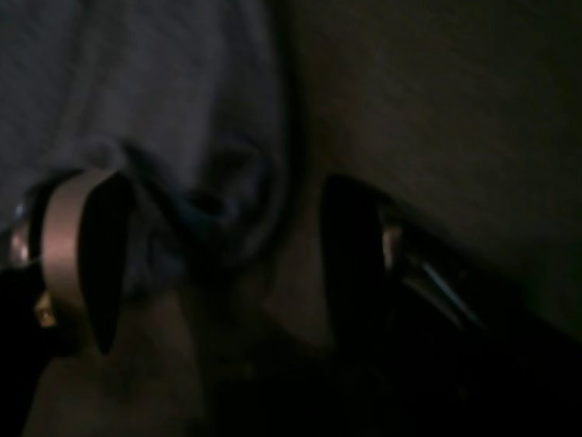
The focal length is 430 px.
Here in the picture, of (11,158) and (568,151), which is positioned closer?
(568,151)

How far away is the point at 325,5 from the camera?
117 mm

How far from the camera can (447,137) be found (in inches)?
4.49

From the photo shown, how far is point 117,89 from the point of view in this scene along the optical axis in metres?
0.134

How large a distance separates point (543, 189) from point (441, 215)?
0.071 feet

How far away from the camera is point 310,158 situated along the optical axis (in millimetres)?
118

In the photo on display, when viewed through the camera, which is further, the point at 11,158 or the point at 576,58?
the point at 11,158

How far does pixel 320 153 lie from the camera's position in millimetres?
119

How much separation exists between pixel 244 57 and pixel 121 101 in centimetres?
4.4

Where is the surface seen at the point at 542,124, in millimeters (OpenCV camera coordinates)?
(56, -21, 109)

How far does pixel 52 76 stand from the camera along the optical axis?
0.141m

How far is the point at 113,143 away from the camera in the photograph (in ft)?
0.432

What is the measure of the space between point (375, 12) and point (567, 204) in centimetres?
6.4

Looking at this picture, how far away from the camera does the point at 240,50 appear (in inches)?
4.75

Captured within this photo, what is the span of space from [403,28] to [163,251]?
8.4 cm

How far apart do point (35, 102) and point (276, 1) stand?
0.093 metres

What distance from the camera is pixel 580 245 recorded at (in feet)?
0.357

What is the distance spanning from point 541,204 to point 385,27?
56 mm

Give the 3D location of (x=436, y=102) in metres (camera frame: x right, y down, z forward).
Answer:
(0.034, -0.028, 0.114)

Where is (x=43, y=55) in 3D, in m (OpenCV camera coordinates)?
(-0.088, -0.058, 0.142)
